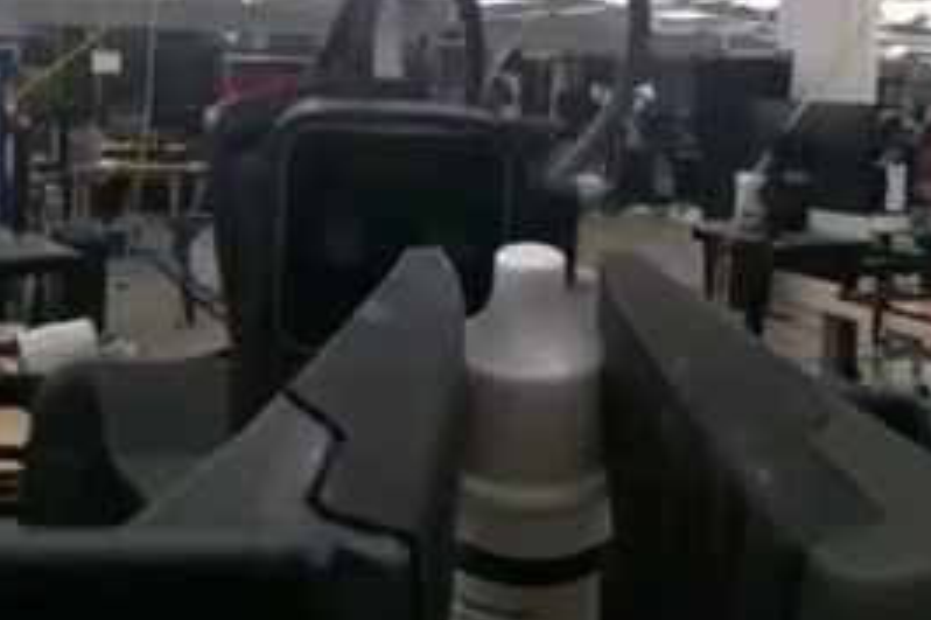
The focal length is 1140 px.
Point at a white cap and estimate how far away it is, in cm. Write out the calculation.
Location: (530, 338)
Edges: (533, 246), (533, 485)
Size in pixels = 485 - 246 = 239 px
Real size ≈ 2.1 cm
Depth = focal length × real size / size in pixels = 1140 × 2.1 / 239 = 10.0 cm
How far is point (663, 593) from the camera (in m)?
0.08
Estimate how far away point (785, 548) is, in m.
0.06
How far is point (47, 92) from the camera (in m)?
4.95
